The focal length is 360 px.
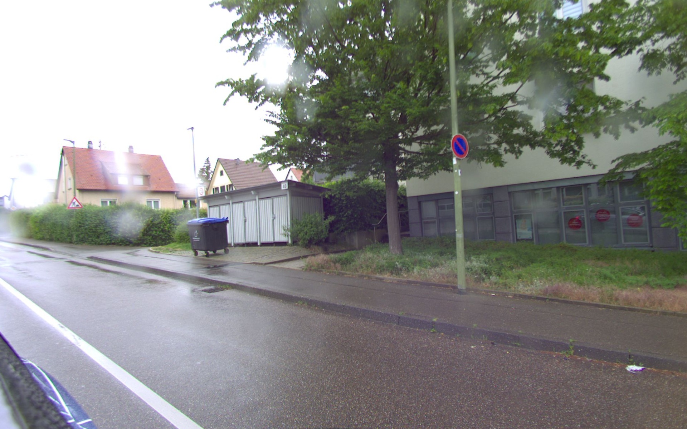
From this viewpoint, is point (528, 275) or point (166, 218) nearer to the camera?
point (528, 275)

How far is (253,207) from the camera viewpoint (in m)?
13.9

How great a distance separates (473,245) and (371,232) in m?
4.75

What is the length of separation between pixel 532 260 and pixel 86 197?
42.9m

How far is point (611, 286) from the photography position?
547 centimetres

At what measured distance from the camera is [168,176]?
1815 inches

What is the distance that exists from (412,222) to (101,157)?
42.7m

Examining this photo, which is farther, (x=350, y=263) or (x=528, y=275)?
(x=350, y=263)

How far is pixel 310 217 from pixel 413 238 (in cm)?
363

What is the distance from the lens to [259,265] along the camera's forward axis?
10.1 m

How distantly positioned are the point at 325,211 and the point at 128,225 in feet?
43.4

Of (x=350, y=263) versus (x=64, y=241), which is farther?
(x=64, y=241)

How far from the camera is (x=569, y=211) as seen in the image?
34.7ft

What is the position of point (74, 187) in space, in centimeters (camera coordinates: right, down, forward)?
(-2819, -266, 3813)

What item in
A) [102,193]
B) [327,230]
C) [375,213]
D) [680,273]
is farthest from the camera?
[102,193]

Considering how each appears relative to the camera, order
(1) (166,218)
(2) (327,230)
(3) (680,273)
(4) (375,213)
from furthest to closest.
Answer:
(1) (166,218) > (4) (375,213) > (2) (327,230) > (3) (680,273)

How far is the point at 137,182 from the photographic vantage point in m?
41.7

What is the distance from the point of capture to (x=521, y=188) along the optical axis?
1109 centimetres

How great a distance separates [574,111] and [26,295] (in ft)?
36.9

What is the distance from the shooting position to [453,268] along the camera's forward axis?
7.08 metres

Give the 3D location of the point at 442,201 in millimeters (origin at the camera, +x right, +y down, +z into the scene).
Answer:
(3831, -434, 13100)

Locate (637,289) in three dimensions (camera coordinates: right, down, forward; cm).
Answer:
(446, 111, 532)

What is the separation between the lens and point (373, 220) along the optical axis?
14.4 meters
